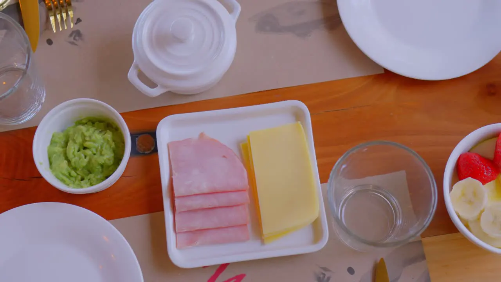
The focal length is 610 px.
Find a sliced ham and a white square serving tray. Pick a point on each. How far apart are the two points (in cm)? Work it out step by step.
Sliced ham: pixel (205, 167), depth ≈ 54.8 cm
White square serving tray: pixel (233, 138), depth ≈ 56.9 cm
Offset across the image ≈ 3.5 cm
Depth offset = 56.9 - 54.8 = 2.1 cm
Total distance = sqrt(offset across the image^2 + depth offset^2) = sqrt(3.5^2 + 2.1^2) = 4.1 cm
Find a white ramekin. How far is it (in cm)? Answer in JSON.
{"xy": [67, 120], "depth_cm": 55.0}
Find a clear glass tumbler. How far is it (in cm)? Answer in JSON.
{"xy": [381, 195], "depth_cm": 56.1}
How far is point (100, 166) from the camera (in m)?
0.539
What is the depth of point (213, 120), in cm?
56.9
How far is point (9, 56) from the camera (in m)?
0.567
